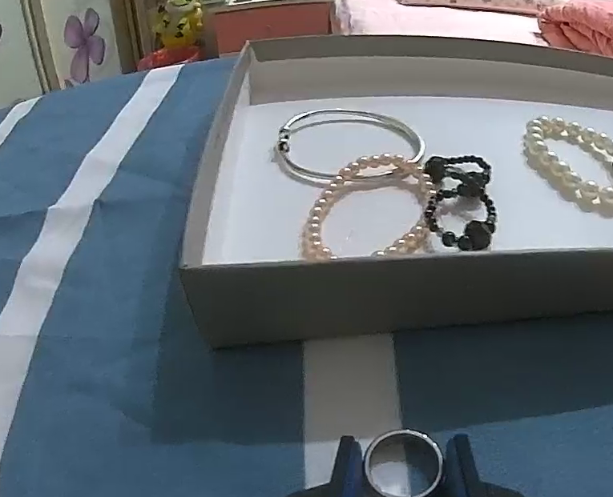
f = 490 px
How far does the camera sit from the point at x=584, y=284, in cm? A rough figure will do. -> Looks like 14 cm.
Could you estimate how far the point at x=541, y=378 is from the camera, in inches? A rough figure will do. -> 5 in.
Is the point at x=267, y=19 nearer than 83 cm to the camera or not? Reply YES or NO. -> NO.
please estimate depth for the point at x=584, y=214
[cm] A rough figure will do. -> 20 cm, roughly.
